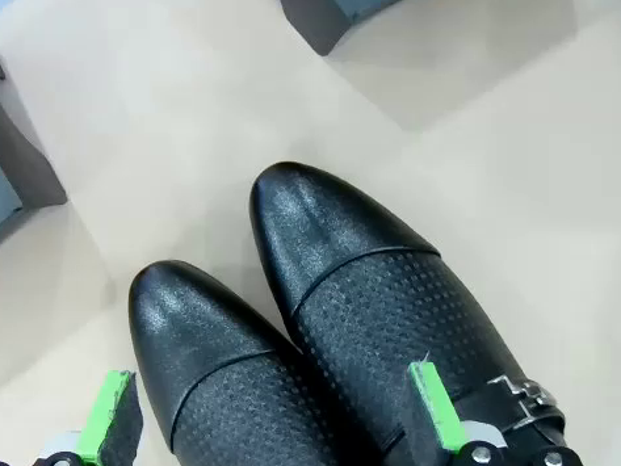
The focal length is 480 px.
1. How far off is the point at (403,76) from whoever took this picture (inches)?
10.8
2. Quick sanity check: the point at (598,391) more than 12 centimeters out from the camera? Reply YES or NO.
YES
